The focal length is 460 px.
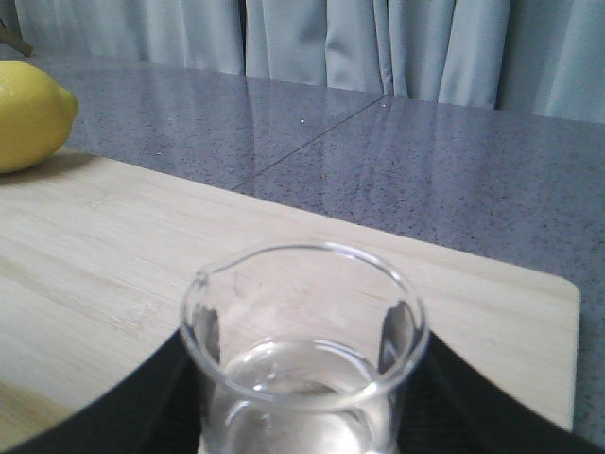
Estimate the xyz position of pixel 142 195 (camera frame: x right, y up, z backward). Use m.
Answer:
(-0.094, 0.012, -0.267)

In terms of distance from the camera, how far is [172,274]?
199 millimetres

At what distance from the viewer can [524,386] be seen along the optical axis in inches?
5.74

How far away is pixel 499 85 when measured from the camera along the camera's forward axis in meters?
0.489

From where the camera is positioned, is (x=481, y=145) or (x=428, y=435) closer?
(x=428, y=435)

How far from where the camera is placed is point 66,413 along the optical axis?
0.450 feet

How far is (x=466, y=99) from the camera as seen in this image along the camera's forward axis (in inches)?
19.54

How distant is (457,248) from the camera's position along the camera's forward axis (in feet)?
0.821

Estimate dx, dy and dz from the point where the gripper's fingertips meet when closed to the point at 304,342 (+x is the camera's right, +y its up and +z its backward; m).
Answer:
(-0.001, 0.000, -0.001)

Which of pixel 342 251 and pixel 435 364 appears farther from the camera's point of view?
pixel 342 251

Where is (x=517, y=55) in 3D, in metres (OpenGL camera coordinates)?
(0.213, 0.163, -0.471)

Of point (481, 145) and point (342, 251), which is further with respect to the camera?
point (481, 145)

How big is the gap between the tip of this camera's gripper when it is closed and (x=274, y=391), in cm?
1.5

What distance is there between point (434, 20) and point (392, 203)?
28.9cm

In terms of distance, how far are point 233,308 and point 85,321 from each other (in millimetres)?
92

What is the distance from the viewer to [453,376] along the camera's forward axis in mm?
84

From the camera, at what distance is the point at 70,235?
22.9cm

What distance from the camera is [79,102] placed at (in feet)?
1.665

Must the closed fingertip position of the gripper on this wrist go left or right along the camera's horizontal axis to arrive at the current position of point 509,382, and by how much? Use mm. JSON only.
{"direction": "right", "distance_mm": 63}

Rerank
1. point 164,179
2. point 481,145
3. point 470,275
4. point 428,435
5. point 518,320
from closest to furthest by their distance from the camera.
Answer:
point 428,435
point 518,320
point 470,275
point 164,179
point 481,145

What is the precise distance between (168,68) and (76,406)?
61.3 centimetres

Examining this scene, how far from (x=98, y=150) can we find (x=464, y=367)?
14.33 inches

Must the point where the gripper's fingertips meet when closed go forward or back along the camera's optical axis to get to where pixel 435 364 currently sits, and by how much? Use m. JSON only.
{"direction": "back", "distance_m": 0.030}

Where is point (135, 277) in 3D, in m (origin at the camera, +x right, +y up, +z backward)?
(-0.073, -0.026, -0.198)

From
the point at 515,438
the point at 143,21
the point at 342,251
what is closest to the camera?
the point at 515,438

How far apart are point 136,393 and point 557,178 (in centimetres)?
33.4

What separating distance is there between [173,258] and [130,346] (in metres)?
0.055
